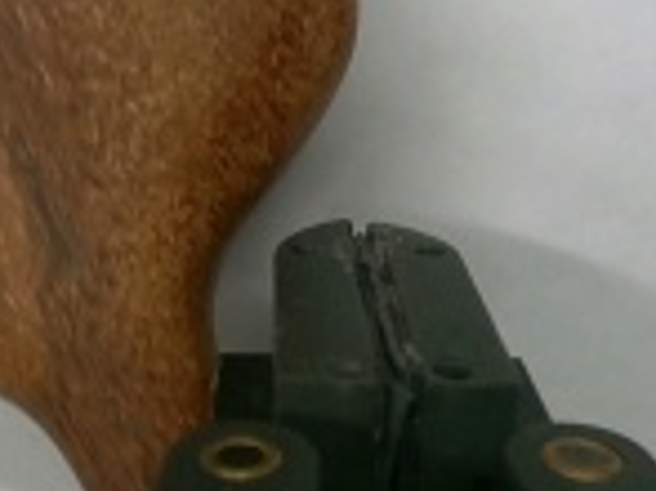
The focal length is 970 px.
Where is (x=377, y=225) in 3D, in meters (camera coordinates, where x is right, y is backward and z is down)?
(0.006, -0.123, -0.003)

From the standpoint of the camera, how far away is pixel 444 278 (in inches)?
3.55

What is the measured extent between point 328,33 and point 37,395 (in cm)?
4.2

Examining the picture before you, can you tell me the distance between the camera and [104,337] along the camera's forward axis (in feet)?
0.283

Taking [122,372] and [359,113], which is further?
[359,113]

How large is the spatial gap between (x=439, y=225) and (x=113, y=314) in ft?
0.170

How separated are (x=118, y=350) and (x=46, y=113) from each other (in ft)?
0.072

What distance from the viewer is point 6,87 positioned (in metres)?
0.083

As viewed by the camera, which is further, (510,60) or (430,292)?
(510,60)

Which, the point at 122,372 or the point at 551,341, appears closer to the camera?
the point at 122,372

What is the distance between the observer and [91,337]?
86mm

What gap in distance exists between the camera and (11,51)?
0.083 m

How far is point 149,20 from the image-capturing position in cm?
8.2

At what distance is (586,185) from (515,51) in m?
0.020

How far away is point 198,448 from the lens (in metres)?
0.070

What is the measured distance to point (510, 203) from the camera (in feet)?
0.409

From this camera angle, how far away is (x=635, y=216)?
0.405 ft

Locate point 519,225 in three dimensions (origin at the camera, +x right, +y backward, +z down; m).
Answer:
(0.024, -0.124, -0.003)

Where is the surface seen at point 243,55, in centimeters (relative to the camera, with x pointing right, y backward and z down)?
(-0.7, -8.4, -1.6)
